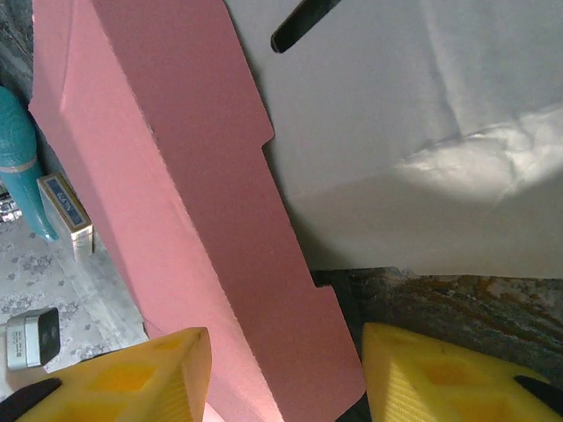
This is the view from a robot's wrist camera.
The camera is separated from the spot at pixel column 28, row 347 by 11 in.
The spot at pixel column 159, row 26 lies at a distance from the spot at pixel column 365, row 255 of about 3 in.
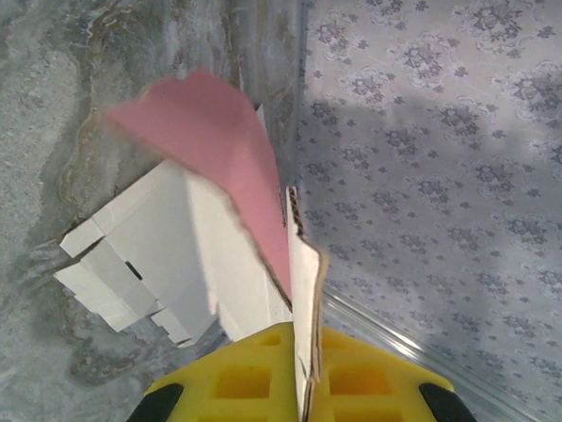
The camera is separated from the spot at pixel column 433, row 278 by 25 in.
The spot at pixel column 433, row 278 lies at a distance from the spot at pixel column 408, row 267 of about 2 in.
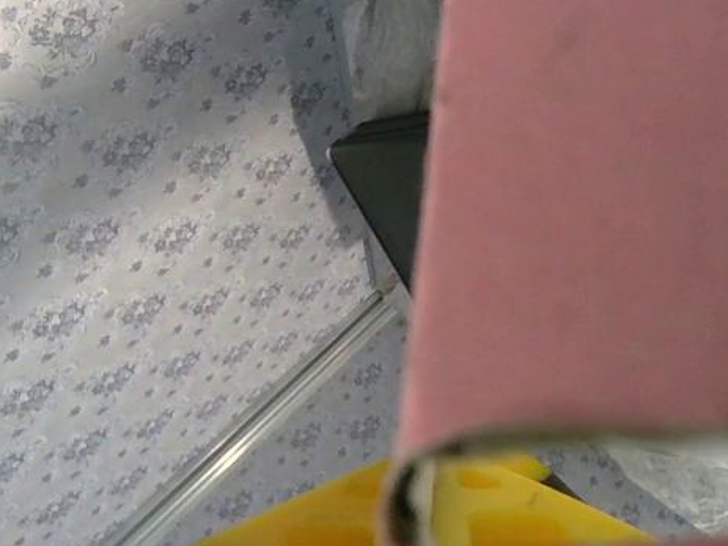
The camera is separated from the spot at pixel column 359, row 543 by 3 in.
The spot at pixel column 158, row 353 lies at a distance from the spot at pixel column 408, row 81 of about 16 in.
